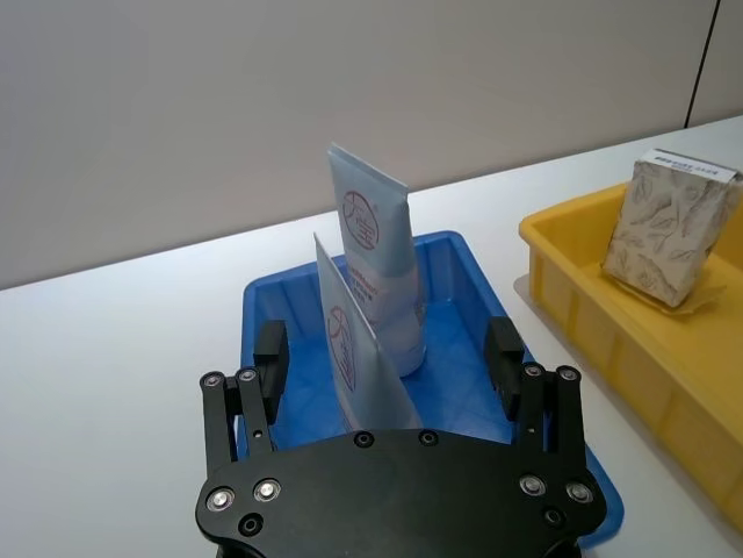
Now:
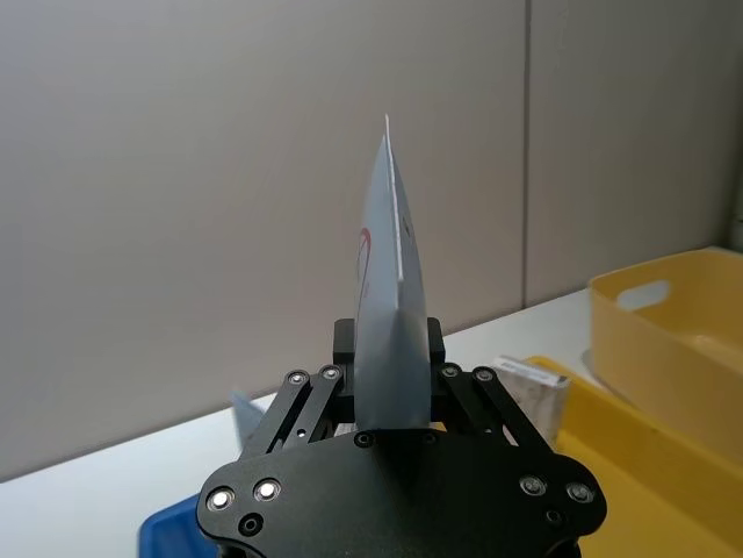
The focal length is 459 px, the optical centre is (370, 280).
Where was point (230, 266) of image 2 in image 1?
[336, 42]
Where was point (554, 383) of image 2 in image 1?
[726, 179]
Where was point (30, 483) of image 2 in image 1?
[163, 256]
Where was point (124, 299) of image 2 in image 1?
[228, 75]
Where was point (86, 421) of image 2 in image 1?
[203, 204]
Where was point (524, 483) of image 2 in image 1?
on the gripper
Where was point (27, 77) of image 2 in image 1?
out of view
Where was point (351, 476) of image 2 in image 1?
on the gripper
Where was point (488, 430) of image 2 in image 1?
on the gripper
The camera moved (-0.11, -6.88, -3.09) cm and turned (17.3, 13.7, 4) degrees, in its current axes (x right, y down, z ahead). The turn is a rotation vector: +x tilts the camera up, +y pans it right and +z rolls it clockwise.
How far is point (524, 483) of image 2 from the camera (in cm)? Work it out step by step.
Match in image 1: it moves with the camera, so can't triangulate
Depth by eye ≈ 10.9 cm
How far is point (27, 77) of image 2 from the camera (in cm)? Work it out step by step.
Match in image 1: out of view, so can't triangulate
Depth by eye ≈ 36.9 cm
